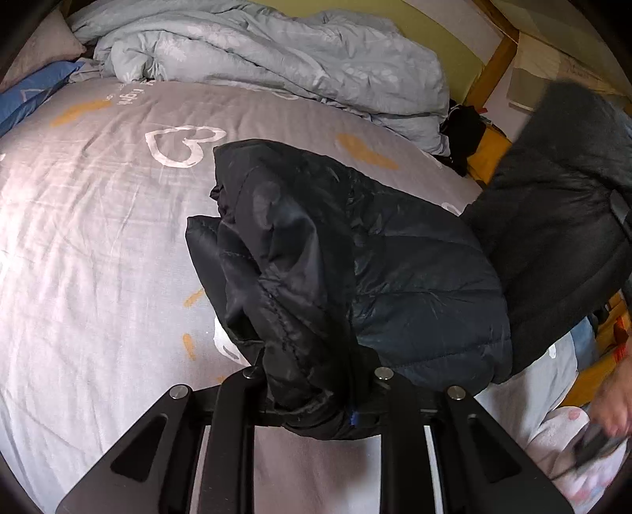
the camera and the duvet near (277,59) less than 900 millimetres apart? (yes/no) Yes
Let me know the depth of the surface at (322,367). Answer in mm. 75 millimetres
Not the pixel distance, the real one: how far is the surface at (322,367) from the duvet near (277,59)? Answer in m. 0.623 metres
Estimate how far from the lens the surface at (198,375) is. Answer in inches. 4.9 inches
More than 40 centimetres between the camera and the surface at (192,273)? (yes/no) No
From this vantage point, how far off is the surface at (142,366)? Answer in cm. 11.0 centimetres
